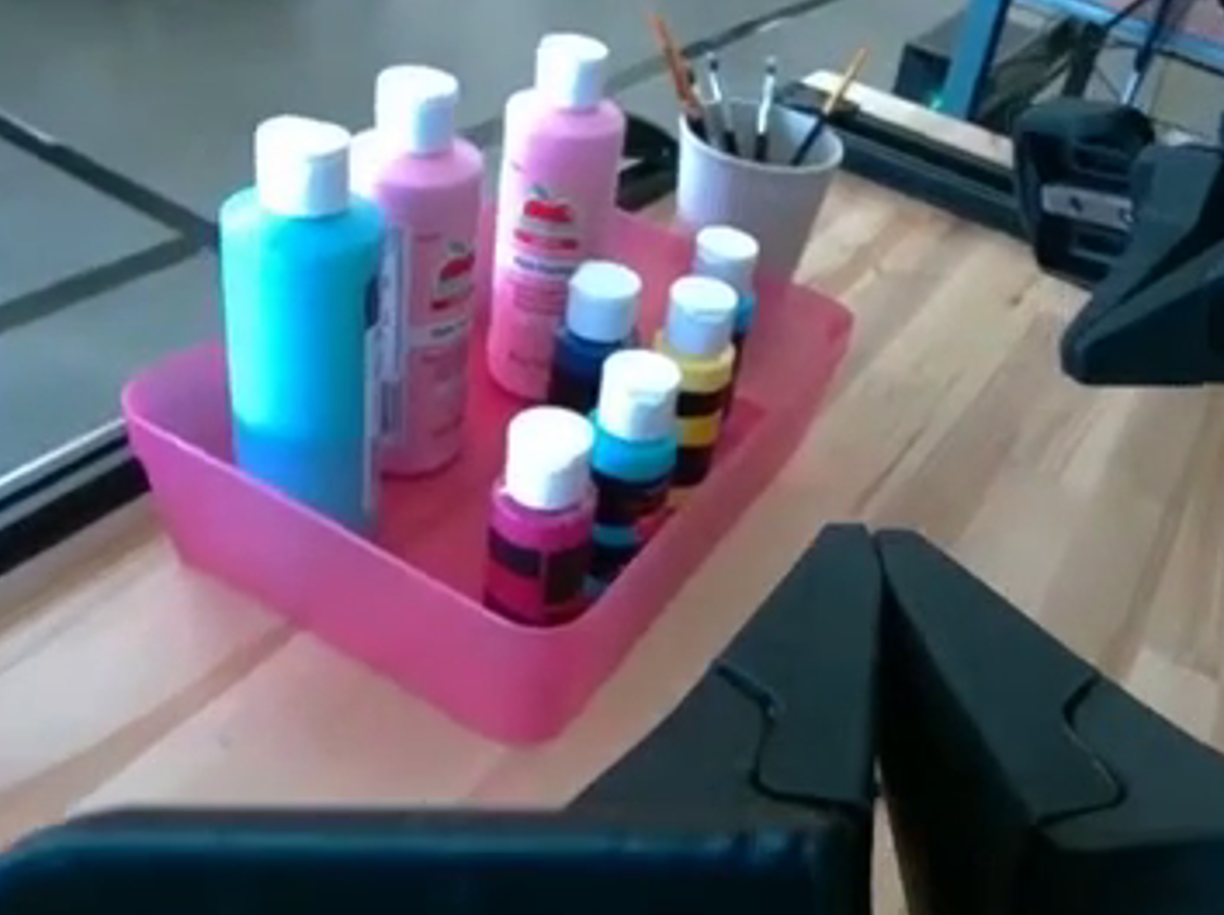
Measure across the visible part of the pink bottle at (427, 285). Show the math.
Real size ~ 16.3 cm
Edges: (410, 66), (442, 467)
Size in pixels = sqrt((442 - 410)**2 + (467 - 66)**2) = 402 px
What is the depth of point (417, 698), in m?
0.38
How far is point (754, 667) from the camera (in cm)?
7.6
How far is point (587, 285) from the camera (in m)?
0.43
